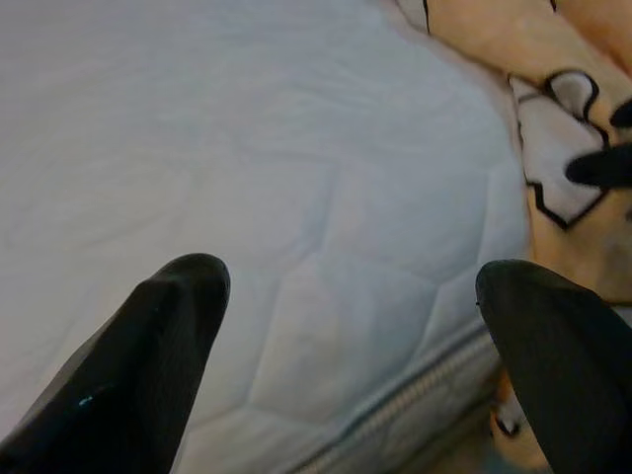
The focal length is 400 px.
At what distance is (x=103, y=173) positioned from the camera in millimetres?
340

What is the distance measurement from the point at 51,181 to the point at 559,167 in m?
0.411

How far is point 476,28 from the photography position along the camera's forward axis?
393 mm

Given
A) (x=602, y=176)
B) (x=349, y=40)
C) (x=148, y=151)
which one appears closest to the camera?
(x=602, y=176)

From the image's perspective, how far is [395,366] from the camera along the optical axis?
278mm

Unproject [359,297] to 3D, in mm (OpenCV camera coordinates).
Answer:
(27, 40, 274)

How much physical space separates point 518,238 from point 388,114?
0.163 metres

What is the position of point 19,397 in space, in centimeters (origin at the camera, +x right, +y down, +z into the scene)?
(-16.8, 8.8, 22.5)

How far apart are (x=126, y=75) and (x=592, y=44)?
47.8cm

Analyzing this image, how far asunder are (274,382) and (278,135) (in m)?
0.217

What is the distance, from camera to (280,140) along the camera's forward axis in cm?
35.9

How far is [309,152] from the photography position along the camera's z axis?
0.348m

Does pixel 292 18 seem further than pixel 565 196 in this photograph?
Yes

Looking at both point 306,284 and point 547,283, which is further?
point 306,284

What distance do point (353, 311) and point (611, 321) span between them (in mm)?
207

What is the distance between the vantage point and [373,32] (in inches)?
19.49

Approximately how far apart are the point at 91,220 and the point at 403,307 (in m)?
0.241

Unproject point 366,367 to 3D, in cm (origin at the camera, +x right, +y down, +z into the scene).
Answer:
(3.1, 8.5, 26.6)

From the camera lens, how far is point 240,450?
0.764 feet

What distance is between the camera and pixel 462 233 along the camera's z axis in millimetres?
309

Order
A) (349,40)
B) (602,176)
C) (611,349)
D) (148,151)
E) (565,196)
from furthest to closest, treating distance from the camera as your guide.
1. (349,40)
2. (148,151)
3. (565,196)
4. (602,176)
5. (611,349)

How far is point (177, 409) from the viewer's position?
0.248 ft

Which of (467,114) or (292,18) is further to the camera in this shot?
(292,18)
